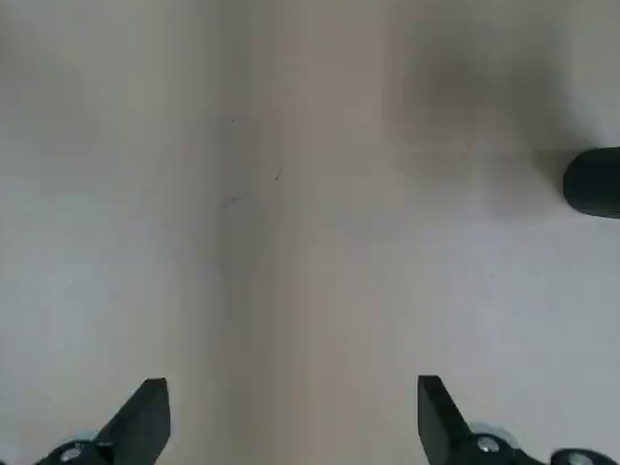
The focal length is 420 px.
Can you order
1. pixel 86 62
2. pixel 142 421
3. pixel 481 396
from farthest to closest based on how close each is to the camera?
1. pixel 481 396
2. pixel 86 62
3. pixel 142 421

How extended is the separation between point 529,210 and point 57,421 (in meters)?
0.790

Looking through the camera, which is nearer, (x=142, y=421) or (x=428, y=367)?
(x=142, y=421)

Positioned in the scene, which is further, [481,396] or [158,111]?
[481,396]

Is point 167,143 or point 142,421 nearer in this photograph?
point 142,421

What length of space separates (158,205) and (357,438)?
46.7 cm

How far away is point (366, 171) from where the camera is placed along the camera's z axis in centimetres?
60.6

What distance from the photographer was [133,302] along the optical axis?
63.8 centimetres

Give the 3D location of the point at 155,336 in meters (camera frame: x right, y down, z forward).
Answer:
(-0.234, 0.158, 0.644)

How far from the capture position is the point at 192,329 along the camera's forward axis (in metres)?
0.641

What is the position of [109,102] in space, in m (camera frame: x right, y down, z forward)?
(-0.284, -0.185, 0.601)

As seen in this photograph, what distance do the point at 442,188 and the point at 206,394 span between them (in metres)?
0.473

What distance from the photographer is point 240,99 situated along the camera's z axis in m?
0.597

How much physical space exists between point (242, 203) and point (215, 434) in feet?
1.200

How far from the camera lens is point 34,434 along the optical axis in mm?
669

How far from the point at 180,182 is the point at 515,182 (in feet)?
1.588

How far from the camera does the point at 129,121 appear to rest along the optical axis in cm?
60.4

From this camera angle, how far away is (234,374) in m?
0.649

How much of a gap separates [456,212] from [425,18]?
275 millimetres

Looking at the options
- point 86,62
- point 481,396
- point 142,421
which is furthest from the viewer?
point 481,396

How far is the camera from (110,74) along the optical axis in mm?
597

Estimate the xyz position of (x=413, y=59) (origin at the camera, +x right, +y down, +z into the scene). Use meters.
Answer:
(0.144, -0.242, 0.584)

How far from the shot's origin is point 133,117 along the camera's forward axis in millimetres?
603
